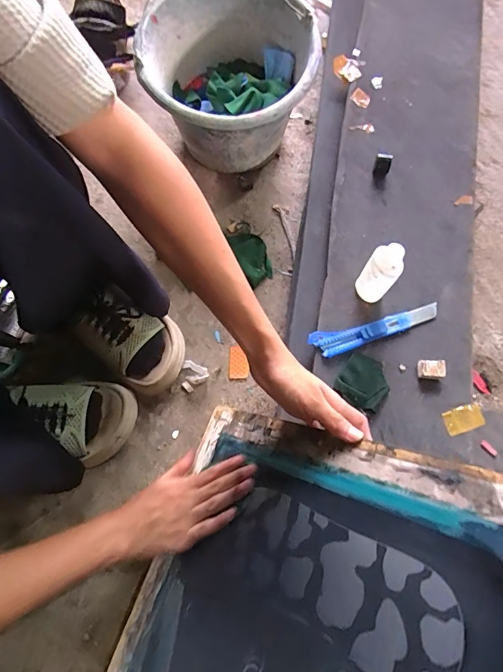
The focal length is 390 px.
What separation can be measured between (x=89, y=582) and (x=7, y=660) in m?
0.12

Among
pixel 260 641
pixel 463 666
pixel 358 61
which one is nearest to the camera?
pixel 463 666

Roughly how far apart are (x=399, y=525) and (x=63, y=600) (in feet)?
1.31

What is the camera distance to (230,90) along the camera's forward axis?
0.57m

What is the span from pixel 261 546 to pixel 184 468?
0.14 metres

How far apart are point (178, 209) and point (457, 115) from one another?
1.742 feet

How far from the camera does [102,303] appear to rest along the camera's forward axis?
491mm

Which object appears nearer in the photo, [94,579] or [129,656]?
[129,656]

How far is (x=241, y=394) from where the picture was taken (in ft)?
1.75

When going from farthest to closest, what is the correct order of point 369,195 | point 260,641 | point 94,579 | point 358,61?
point 358,61 → point 369,195 → point 94,579 → point 260,641

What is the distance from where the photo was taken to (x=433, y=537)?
0.27 metres

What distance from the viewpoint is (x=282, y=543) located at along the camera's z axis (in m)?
0.34

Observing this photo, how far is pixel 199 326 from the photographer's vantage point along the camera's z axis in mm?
562

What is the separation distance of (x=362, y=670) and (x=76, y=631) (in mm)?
346

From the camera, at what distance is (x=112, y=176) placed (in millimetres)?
307

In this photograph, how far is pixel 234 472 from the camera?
415 mm

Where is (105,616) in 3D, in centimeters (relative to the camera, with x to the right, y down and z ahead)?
(-16.6, 31.9, 44.7)

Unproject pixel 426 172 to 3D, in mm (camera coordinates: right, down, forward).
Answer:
(255, -238, 572)

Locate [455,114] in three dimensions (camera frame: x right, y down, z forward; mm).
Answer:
(314, -340, 606)

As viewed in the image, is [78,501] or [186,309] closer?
[78,501]

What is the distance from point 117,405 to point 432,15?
0.82 m

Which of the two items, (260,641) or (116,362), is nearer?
(260,641)

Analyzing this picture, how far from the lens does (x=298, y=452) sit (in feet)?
1.25
